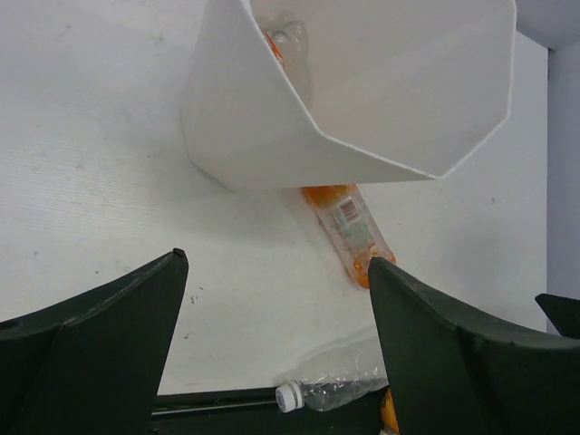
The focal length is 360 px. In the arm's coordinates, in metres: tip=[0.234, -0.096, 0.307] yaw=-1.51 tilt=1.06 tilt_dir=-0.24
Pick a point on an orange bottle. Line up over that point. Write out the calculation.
Orange bottle: at (339, 206)
Going straight down, the gripper lands at: (168, 258)
Offset right in the image ≈ 0.197 m
Offset up in the image ≈ 0.067 m
Image right, in the arm's axes = (cos(yaw), sin(yaw)) = (cos(-1.51), sin(-1.51)) = (0.061, -0.998)
Image up, in the arm's axes = (-sin(yaw), cos(yaw)) = (0.998, 0.061)
Move = offset right × image right + offset up × image up = 0.197 × (0.061, -0.998) + 0.067 × (0.998, 0.061) = (0.079, -0.193) m
Target = tip + move = (0.234, -0.096) + (0.079, -0.193) = (0.313, -0.289) m
Length of the move = √(0.079² + (-0.193)²) = 0.209 m
Lined up before moving (within 0.02 m)? 0.209 ≥ 0.02, so no
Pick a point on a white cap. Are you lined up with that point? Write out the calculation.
White cap: at (288, 394)
Going straight down, the gripper lands at: (168, 258)
Offset right in the image ≈ 0.139 m
Offset up in the image ≈ -0.163 m
Image right, in the arm's axes = (cos(yaw), sin(yaw)) = (cos(-1.51), sin(-1.51)) = (0.061, -0.998)
Image up, in the arm's axes = (-sin(yaw), cos(yaw)) = (0.998, 0.061)
Move = offset right × image right + offset up × image up = 0.139 × (0.061, -0.998) + (-0.163) × (0.998, 0.061) = (-0.154, -0.149) m
Target = tip + move = (0.234, -0.096) + (-0.154, -0.149) = (0.080, -0.245) m
Length of the move = √((-0.154)² + (-0.149)²) = 0.214 m
Lined up (within 0.02 m)? 0.214 ≥ 0.02, so no
